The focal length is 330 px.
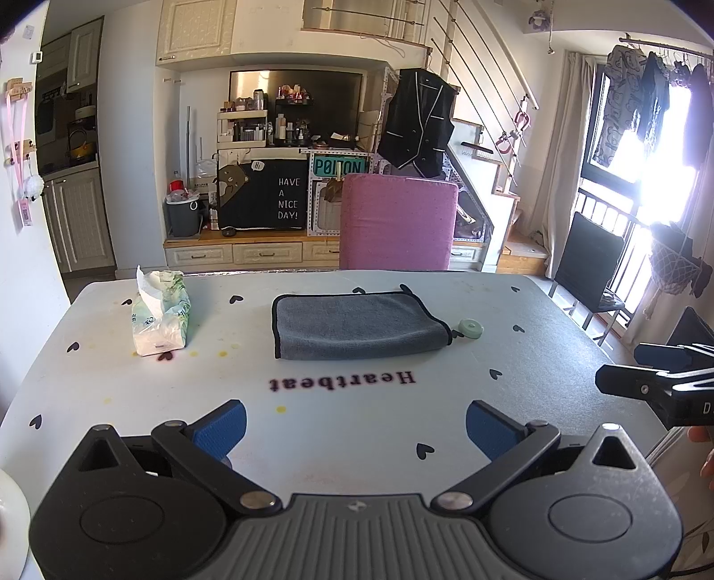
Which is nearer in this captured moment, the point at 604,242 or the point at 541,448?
the point at 541,448

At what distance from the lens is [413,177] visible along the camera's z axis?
2041mm

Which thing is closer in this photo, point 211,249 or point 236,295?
point 236,295

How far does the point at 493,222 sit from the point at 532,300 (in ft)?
6.266

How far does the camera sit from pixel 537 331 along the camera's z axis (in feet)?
2.180

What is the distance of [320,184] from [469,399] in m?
1.876

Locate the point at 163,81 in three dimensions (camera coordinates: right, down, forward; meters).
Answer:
(-1.248, -1.578, 1.454)

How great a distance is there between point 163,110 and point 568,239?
106.57 inches

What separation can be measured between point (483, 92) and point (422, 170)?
30.03 inches

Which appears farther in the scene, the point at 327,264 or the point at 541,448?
the point at 327,264

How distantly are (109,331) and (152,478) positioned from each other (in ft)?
2.053

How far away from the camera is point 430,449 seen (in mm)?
411

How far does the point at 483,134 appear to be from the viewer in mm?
1951

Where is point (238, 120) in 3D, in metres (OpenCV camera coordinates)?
(-0.766, -1.340, 1.793)

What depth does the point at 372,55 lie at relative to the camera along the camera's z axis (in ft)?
4.958

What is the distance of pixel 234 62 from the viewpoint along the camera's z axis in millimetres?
1565

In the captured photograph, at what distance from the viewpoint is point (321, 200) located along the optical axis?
207.7 cm

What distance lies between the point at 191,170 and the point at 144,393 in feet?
7.672

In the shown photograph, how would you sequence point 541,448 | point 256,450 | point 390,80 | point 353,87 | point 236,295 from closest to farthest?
point 541,448
point 256,450
point 236,295
point 390,80
point 353,87

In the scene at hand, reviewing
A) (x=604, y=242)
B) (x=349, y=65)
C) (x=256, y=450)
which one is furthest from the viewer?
(x=349, y=65)

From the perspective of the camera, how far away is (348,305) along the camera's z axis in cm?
65.4

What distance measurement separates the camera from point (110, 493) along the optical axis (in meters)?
0.052

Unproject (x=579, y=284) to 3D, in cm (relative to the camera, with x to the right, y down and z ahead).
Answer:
(132.1, -23.6, 164.7)
